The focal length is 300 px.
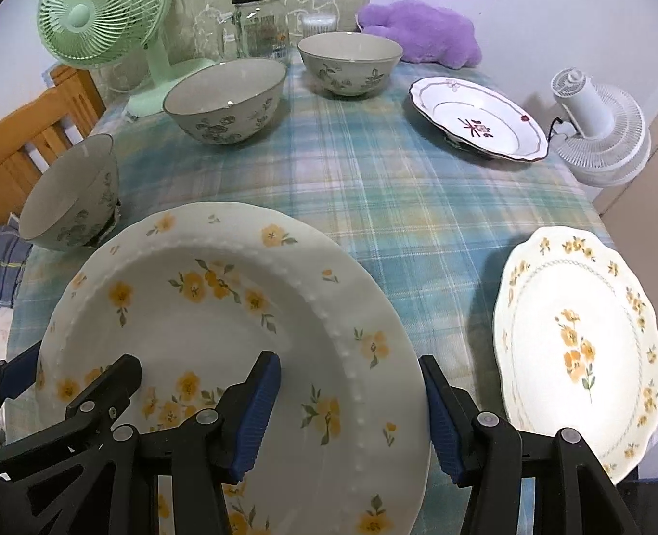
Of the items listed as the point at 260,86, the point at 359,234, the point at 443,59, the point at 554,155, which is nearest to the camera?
the point at 359,234

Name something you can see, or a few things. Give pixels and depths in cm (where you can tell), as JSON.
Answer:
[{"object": "plaid tablecloth", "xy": [395, 205], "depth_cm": 24.2}, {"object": "red-motif plate", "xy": [477, 117], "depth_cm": 31.4}, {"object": "white fan", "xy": [597, 127]}, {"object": "scalloped yellow-flower plate", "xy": [579, 339], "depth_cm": 17.2}, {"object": "purple plush", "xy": [419, 32]}]

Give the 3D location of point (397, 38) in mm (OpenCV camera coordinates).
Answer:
(105, -381, 372)

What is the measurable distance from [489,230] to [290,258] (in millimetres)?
191

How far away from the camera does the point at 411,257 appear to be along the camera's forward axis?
0.711 feet

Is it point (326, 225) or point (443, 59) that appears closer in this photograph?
point (326, 225)

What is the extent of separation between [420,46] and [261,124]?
337 mm

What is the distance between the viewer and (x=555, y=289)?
19.0 centimetres

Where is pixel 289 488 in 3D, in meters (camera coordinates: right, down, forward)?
(-0.019, 0.095, 0.102)

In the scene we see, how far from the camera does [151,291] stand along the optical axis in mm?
135

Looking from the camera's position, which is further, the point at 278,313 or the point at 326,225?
the point at 326,225

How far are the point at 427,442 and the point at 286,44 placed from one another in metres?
0.485

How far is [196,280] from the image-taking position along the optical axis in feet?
0.445

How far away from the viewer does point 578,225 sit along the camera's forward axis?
0.238m

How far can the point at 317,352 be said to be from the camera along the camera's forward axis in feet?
0.369

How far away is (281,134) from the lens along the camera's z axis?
292 millimetres

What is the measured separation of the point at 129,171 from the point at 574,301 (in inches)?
18.64

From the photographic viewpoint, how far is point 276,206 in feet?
0.793
